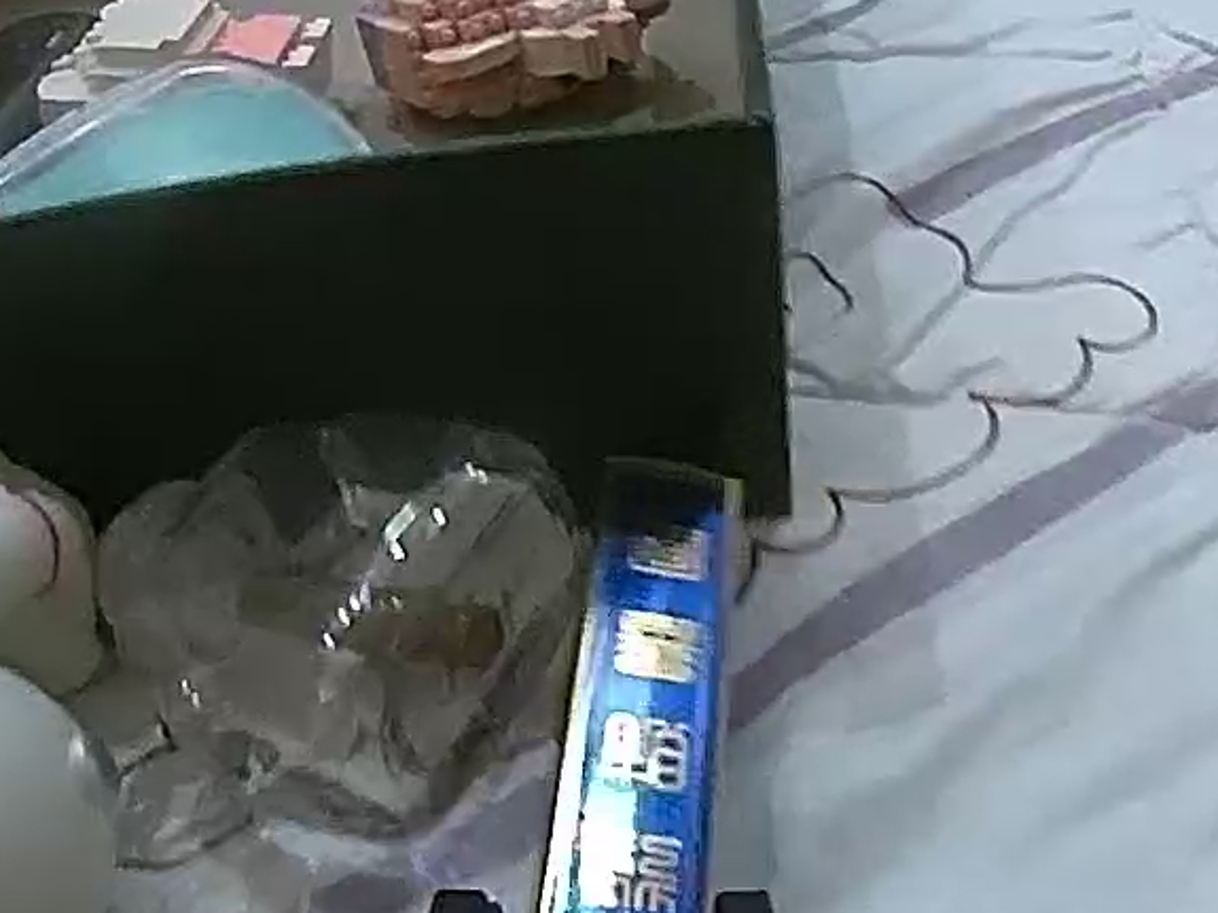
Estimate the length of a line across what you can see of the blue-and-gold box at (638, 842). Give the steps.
Actual size ≈ 1.4 cm
Edge pixels: (551, 829), (708, 853)
Size in the image = √((708 − 551)² + (853 − 829)²) = 159 px
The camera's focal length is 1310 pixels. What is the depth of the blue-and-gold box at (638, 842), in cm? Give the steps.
Distance from the camera = focal length × actual size / size in the image = 1310 × 1.4 / 159 = 11.5 cm
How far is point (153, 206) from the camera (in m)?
0.128
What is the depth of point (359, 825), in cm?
14.1
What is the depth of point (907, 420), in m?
0.170
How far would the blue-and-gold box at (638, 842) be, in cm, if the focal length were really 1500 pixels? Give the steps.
Distance from the camera = focal length × actual size / size in the image = 1500 × 1.4 / 159 = 13.2 cm
